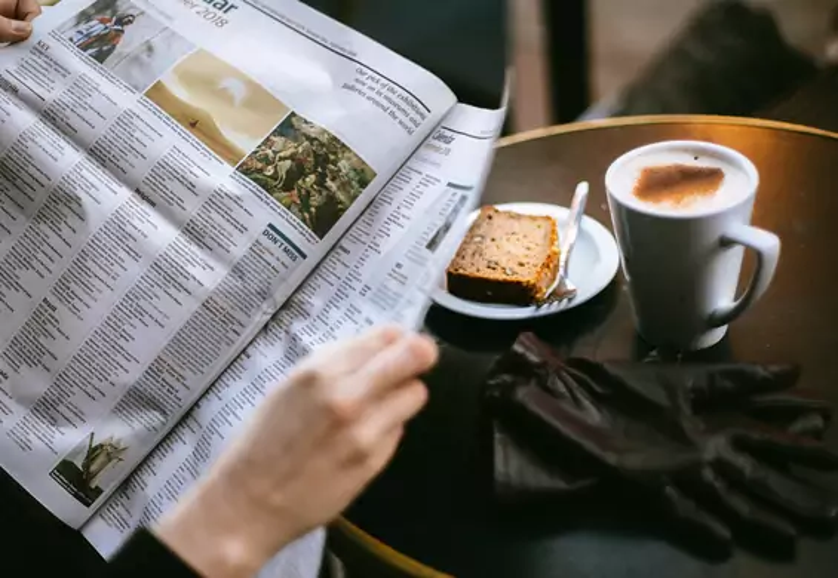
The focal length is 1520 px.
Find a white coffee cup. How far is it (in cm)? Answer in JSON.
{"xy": [688, 245], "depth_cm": 109.9}
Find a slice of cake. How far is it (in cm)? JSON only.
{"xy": [505, 258], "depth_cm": 122.4}
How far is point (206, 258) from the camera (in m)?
1.08
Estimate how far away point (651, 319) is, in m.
1.16
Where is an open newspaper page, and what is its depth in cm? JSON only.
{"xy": [324, 314], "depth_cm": 107.1}
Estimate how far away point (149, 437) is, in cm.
106.8
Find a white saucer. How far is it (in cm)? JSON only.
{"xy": [580, 268], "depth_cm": 124.2}
